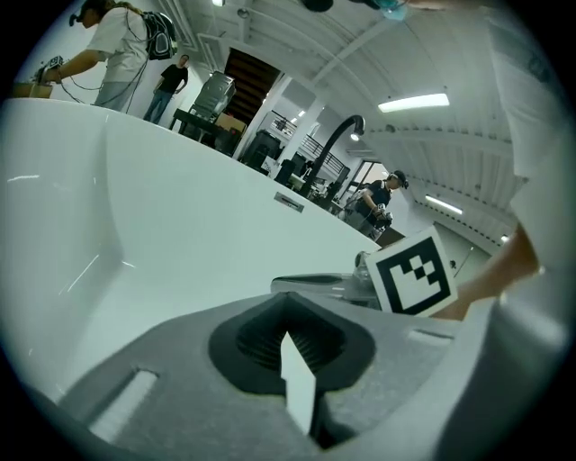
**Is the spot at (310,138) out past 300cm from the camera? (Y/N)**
Y

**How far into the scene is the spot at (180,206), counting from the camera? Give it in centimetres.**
34.8cm

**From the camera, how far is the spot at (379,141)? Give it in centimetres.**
291.6cm

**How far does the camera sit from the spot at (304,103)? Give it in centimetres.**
601.3cm

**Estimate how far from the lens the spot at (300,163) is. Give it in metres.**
3.076m

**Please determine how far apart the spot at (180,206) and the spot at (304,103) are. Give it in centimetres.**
903.8cm

